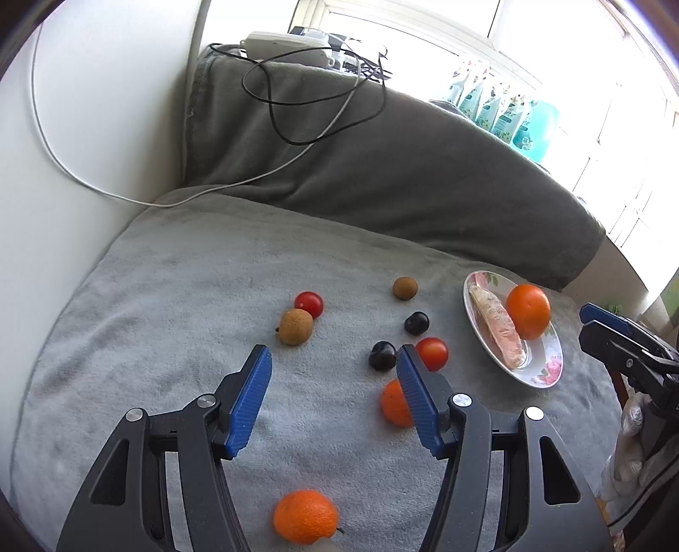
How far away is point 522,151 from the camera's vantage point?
1.793ft

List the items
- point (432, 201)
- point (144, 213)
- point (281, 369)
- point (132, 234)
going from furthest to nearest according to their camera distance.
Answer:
point (432, 201) → point (144, 213) → point (132, 234) → point (281, 369)

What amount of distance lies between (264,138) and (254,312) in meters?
0.23

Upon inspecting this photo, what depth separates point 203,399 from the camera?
0.07m

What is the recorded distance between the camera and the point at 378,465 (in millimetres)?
147

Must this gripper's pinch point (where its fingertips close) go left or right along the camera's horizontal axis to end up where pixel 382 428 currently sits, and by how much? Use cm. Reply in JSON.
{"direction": "right", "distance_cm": 3.5}

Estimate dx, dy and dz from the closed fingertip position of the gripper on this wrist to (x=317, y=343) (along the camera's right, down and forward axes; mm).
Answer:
(-14, 16, 82)

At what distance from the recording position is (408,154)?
0.31 meters

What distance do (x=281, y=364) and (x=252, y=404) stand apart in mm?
108

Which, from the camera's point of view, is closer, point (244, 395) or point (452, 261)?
point (244, 395)

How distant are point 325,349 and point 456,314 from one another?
0.17m

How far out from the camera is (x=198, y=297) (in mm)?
208

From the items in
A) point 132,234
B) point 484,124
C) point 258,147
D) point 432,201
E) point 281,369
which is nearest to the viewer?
point 281,369

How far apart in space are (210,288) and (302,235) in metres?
0.13

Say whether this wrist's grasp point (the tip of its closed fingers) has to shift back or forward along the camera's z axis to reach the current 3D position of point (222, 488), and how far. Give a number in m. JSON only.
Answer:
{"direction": "back", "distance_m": 0.087}

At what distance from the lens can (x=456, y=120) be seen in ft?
0.89

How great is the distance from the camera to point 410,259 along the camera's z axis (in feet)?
1.08

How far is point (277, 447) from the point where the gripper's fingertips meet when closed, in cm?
8.2

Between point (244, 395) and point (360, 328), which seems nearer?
point (244, 395)

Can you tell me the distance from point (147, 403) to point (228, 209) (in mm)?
243

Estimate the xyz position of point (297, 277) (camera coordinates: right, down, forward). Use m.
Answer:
(-0.036, -0.004, 0.257)

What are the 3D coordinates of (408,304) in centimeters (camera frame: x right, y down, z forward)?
(7.9, 2.4, 27.3)

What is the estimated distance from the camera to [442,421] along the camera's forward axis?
0.07 meters

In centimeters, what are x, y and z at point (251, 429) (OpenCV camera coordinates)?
(-3.0, 5.2, 7.9)

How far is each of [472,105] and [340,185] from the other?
0.56 meters

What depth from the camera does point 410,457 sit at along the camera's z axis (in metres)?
0.15

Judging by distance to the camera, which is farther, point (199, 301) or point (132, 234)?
point (132, 234)
